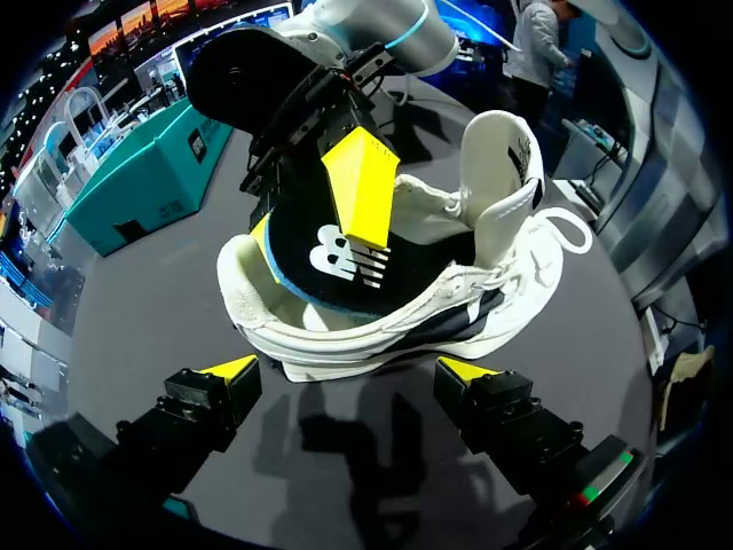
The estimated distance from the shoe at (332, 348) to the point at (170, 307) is 0.240 m.
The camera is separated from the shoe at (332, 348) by 0.123 m.
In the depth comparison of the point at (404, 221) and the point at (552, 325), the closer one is the point at (404, 221).
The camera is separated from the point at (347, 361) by 0.145 m.
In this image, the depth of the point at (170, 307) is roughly 0.227 m.
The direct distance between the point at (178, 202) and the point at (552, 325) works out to 0.513 m.
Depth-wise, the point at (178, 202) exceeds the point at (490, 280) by 0.160 m.
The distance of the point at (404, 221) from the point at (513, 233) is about 0.075 m.
